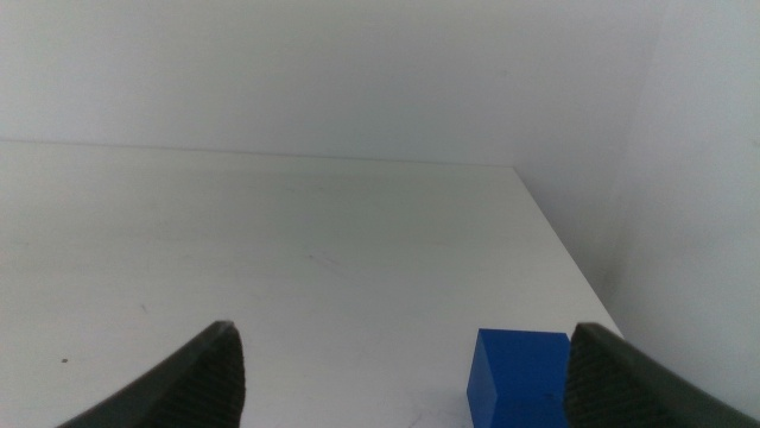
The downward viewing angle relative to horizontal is 28 deg.
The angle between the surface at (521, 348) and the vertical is 86 deg.
